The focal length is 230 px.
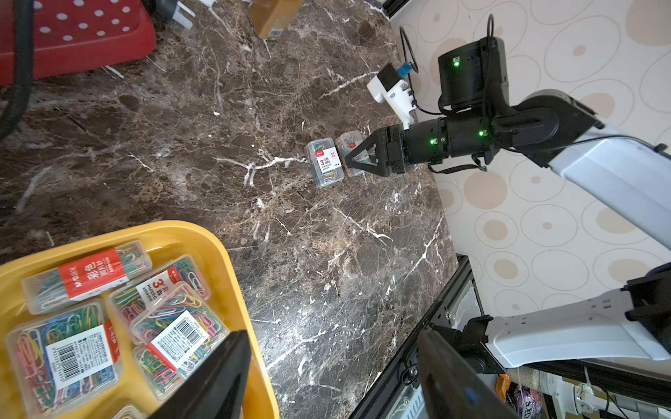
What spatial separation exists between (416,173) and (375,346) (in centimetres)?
39.7

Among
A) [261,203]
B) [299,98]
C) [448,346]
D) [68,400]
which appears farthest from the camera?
[299,98]

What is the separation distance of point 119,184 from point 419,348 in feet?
0.965

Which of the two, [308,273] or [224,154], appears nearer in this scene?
[224,154]

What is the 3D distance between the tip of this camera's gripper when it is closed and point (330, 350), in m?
0.311

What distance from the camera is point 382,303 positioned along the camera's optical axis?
0.456m

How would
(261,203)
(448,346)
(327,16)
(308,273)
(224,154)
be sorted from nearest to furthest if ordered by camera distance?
(448,346) < (224,154) < (261,203) < (308,273) < (327,16)

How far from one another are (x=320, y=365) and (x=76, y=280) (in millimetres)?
301

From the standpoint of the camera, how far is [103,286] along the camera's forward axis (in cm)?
17.9

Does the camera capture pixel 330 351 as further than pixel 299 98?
No

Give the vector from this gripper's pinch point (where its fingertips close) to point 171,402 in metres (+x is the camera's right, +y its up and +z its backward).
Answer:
(-0.042, 0.004, 0.034)

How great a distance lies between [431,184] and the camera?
652 mm

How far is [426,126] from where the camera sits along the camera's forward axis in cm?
33.2

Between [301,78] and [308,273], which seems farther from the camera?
[301,78]

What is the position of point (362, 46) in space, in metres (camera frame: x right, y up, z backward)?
(0.068, 0.348, -0.536)

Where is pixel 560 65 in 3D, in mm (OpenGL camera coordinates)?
(478, 283, -490)

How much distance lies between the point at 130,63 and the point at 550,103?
1.490 feet

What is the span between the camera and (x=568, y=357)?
1.150 feet

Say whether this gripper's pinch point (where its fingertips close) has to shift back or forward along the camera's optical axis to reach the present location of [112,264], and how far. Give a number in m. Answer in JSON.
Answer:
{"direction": "forward", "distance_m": 0.087}

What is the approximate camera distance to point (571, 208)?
1.780ft

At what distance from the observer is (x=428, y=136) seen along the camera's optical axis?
32.9 centimetres

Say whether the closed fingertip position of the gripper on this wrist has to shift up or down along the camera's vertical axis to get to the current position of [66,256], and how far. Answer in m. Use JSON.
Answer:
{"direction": "up", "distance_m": 0.019}

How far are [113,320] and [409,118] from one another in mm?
408

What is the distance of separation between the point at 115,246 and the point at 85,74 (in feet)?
0.559

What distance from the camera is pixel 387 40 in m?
0.616

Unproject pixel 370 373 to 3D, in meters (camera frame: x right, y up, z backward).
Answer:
(0.066, -0.270, -0.411)

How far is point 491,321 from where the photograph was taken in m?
0.435
